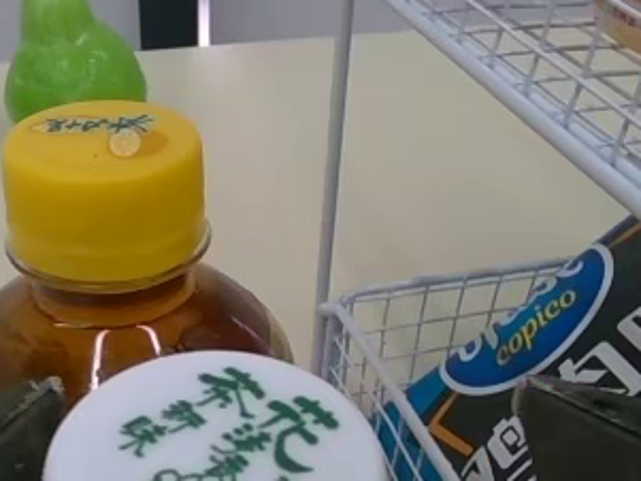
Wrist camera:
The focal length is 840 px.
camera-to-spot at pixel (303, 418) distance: 73 mm.
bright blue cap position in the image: No bright blue cap in view.
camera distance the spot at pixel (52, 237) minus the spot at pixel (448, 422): -104 mm.
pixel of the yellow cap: (105, 196)
